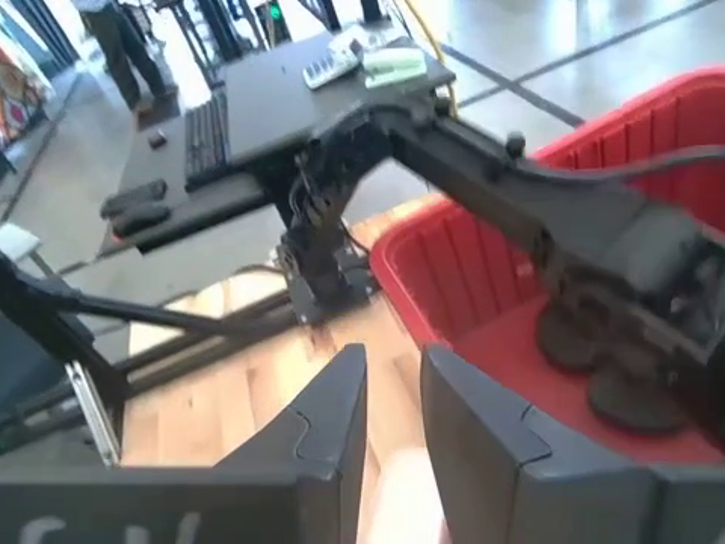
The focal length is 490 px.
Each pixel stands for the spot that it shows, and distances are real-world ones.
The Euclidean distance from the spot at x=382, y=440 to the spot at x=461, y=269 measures 0.22 meters.
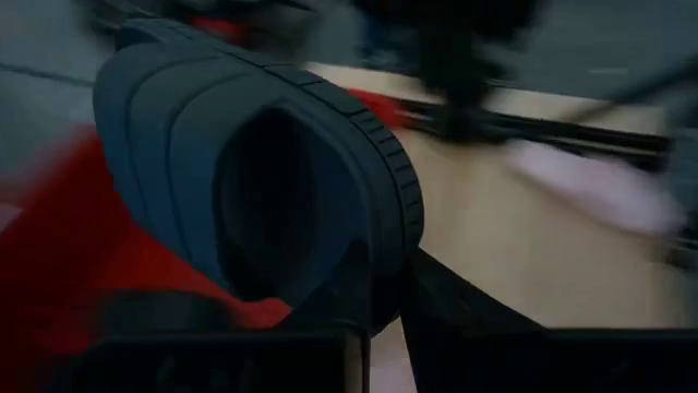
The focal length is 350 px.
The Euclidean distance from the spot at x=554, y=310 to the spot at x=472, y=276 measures 0.12 meters.
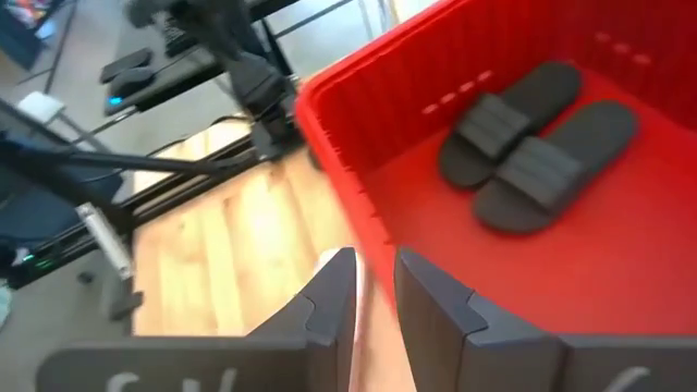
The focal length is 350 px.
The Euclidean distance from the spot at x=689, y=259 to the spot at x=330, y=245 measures 0.44 meters.
